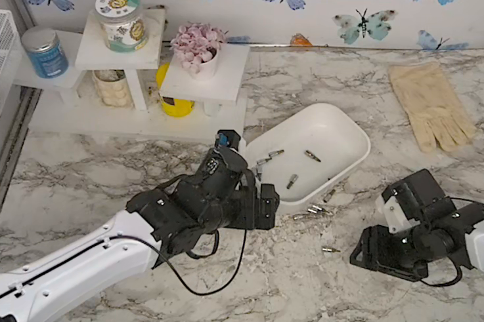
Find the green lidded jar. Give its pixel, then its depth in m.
(124, 25), 0.859 m
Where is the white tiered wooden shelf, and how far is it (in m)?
(144, 94), 1.070 m
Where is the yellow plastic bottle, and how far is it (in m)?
(175, 108), 1.052 m
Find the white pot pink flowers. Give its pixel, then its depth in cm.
(198, 45), 88.5 cm
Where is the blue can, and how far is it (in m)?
(48, 57), 0.921 m
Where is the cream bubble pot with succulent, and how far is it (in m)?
(112, 86), 1.052 m
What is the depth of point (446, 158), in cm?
103.7
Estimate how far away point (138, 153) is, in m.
1.048
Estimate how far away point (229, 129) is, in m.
0.764
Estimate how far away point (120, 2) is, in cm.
86.9
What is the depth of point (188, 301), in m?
0.852
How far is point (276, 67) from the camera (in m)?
1.203
